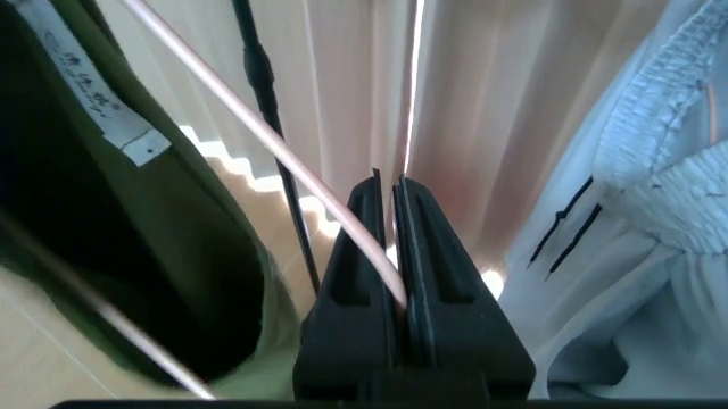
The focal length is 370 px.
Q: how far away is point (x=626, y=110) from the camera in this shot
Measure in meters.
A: 0.238 meters.
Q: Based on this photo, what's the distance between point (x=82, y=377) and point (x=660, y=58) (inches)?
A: Close to 55.5 inches.
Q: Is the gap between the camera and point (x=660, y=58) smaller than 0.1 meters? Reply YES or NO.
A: NO
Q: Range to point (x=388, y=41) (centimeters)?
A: Somewhere near 63.3 centimeters.
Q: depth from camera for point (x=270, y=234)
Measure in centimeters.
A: Estimated at 123.8 centimeters.
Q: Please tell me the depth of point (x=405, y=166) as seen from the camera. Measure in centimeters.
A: Its depth is about 86.3 centimeters.
